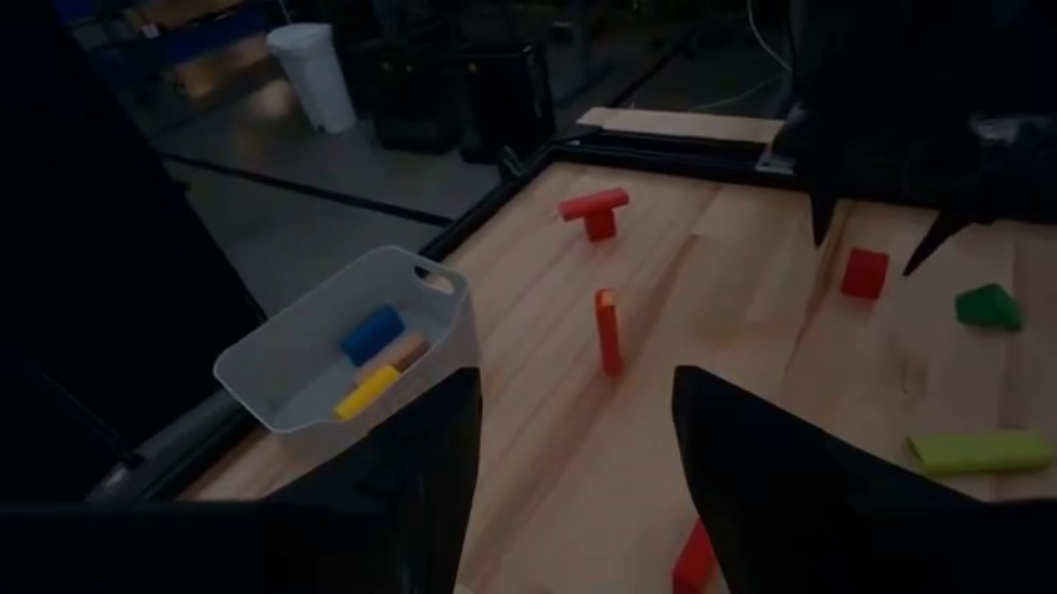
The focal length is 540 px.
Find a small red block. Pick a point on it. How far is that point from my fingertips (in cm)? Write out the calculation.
Where the fingertips would meet: at (582, 395), depth: about 11.0 cm
Small red block: at (867, 263), depth: about 46.2 cm
Ahead = object depth - fingertip depth = 46.2 - 11.0 = 35.2 cm
Right of the fingertips: about 28.2 cm
Down from the fingertips: about -5.3 cm
Straight-line distance = sqrt(ahead^2 + right^2 + down^2) = sqrt(35.2^2 + 28.2^2 + (-5.3)^2) = 45.4 cm
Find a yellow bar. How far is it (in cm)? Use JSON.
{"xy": [372, 388], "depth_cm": 45.3}
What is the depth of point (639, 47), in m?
3.641
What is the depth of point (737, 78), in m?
3.017
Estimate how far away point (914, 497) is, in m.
0.058
